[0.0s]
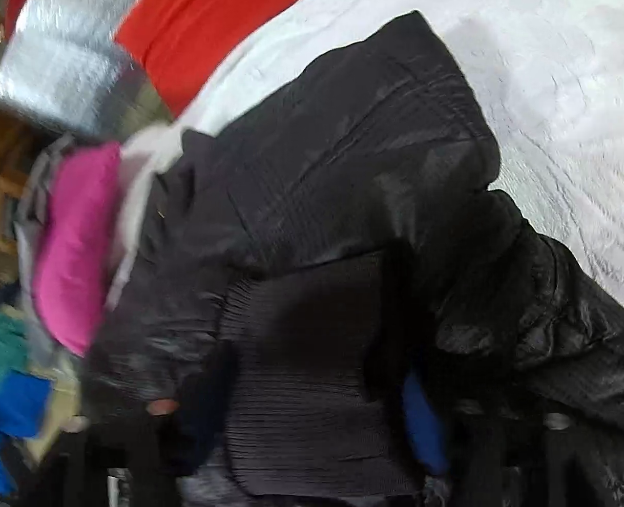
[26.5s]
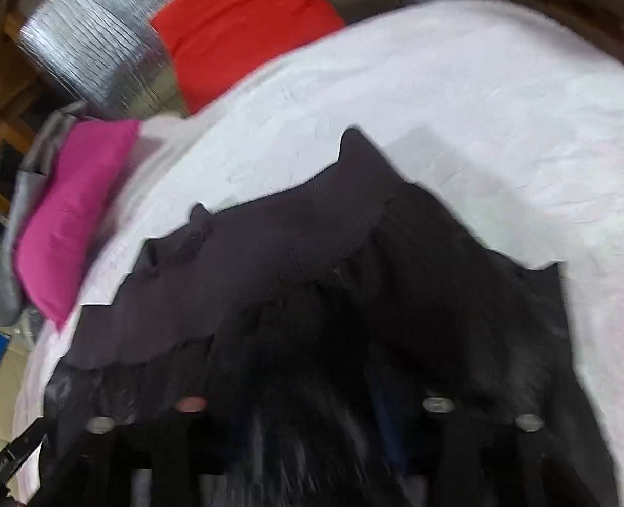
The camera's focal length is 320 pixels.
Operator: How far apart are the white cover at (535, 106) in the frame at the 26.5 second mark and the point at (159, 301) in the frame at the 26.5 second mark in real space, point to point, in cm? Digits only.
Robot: 35.4
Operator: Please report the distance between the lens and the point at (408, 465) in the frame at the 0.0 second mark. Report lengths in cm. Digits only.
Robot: 8.4
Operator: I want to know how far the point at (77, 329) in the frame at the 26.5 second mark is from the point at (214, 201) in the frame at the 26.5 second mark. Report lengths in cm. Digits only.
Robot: 21.9
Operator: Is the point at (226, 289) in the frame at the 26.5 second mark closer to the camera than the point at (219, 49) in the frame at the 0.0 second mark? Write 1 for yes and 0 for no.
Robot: 1
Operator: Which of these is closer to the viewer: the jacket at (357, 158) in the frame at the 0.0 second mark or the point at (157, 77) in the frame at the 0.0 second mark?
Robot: jacket at (357, 158) in the frame at the 0.0 second mark
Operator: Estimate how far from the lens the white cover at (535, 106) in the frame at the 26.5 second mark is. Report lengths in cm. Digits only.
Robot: 20.2
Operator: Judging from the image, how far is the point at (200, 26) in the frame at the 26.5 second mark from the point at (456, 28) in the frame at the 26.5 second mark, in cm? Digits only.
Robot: 57.1
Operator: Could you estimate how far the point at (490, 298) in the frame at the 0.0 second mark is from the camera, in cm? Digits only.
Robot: 8.6
